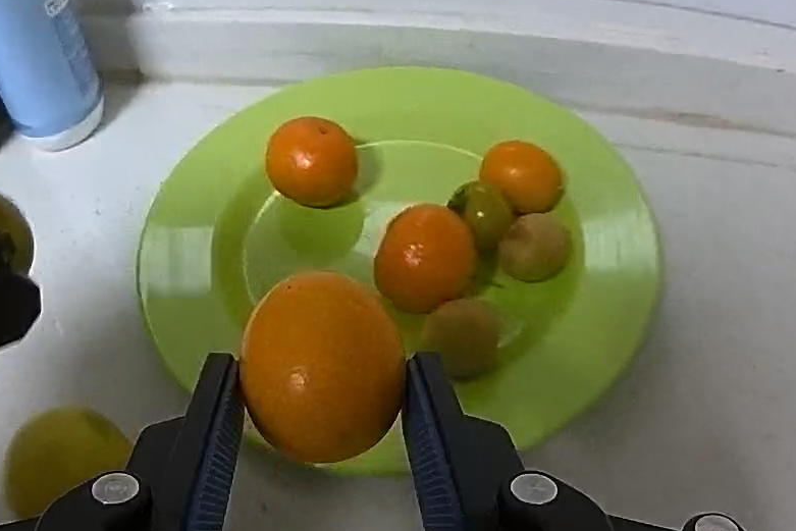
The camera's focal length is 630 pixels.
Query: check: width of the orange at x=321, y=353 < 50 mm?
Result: Yes.
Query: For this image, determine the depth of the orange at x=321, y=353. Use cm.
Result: Around 10.7 cm.
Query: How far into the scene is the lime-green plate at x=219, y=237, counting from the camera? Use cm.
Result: Roughly 27.4 cm from the viewpoint.
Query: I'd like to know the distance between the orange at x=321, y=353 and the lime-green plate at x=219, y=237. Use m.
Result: I get 0.173 m.
